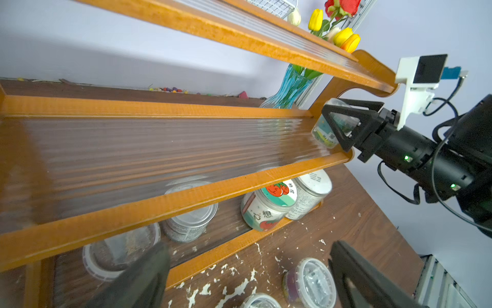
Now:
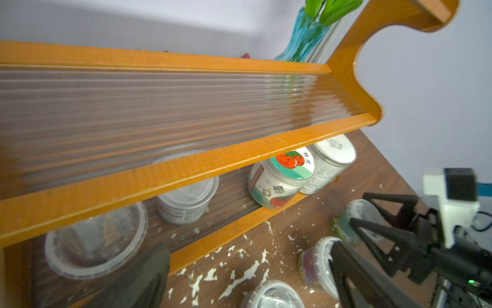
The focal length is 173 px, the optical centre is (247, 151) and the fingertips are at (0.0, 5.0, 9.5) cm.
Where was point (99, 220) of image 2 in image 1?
[123, 234]
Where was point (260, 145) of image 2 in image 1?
[253, 178]
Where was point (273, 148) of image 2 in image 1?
[263, 181]
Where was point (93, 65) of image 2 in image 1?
[132, 115]
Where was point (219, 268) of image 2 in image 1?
[213, 283]
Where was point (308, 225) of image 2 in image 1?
[292, 248]
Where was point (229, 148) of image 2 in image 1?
[230, 181]
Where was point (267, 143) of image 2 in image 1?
[259, 177]
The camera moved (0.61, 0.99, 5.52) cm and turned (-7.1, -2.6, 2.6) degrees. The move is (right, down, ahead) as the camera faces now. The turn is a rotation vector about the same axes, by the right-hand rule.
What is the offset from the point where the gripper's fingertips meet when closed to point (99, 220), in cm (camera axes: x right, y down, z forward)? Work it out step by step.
Same point in image 1: (123, 234)
Lens distortion: small
With the camera's turn undone = (123, 234) rotated by (7.1, 2.6, -2.6) degrees = (143, 212)
Parallax in x = 143 - 99 = 44 px
Pixels from centre = 143 - 247 = -104 px
Depth = (focal length * move right - pixels from centre * move ahead) / parallax = (173 * 0.61 - (-104) * 5.52) / 44 = (105.53 - (-574.08)) / 44 = 679.61 / 44 = 15.4 cm
Right of the camera ≈ -13.3 cm
Down from the camera ≈ 5.8 cm
Offset = (right, down, depth) - fingertips = (-13.3, 5.8, 15.4) - (0.0, 5.0, 9.5) = (-13.3, 0.8, 5.9) cm
Between the fingers? no
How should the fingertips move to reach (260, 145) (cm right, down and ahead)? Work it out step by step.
Same point in image 1: (253, 178)
Lens distortion: small, but non-square pixels can throw off triangulation
Depth ≈ 16.8 cm
Right of the camera = (x - centre x) * depth / focal length = (260 - 247) * 16.8 / 173 = 1.3 cm
Down from the camera = (y - centre y) * depth / focal length = (145 - 151) * 16.8 / 173 = -0.6 cm
Offset = (right, down, depth) - fingertips = (1.3, -0.6, 16.8) - (0.0, 5.0, 9.5) = (1.3, -5.6, 7.3) cm
Between the fingers? no
